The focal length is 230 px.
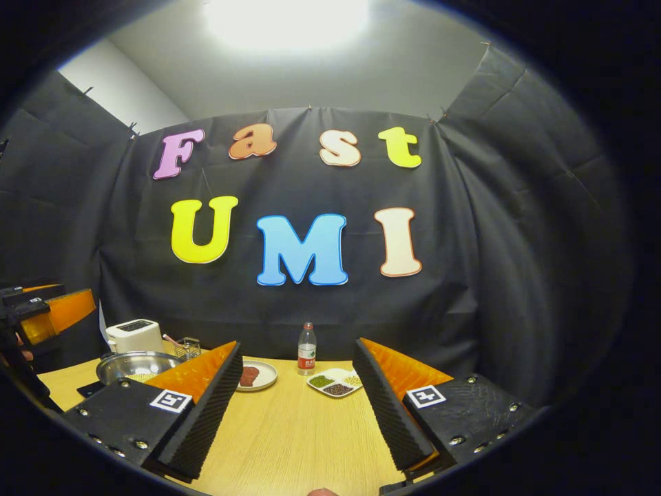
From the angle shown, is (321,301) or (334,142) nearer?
(321,301)

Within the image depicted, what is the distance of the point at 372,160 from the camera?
0.928 meters

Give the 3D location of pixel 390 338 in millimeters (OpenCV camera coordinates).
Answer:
(246, 389, 768)

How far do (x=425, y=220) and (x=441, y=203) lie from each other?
5.26 inches

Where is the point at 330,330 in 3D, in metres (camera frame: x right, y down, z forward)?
(0.010, 0.349, 0.778)

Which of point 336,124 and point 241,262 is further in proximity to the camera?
point 336,124

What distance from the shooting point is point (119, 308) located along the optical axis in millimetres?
698

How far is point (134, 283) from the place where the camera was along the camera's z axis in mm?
736

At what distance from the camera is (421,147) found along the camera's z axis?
95.9 cm

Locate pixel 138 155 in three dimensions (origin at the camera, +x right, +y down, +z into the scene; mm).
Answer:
(-1130, -675, 847)

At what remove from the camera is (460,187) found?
868 millimetres

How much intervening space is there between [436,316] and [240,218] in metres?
0.918

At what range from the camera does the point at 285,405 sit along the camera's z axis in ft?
1.451

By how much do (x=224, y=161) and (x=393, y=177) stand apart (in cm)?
79.4

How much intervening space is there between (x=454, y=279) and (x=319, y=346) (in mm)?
608

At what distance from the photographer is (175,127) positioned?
939 millimetres

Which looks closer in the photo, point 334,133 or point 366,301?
point 366,301

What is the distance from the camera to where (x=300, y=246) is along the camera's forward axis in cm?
82.7

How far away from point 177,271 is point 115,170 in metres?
0.945

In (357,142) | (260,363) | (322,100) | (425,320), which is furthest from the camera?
(322,100)

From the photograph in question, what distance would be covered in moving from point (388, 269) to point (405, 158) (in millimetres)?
611

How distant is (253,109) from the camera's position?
1.978 metres

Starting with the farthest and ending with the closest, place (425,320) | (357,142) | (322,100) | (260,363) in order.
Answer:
(322,100)
(357,142)
(425,320)
(260,363)
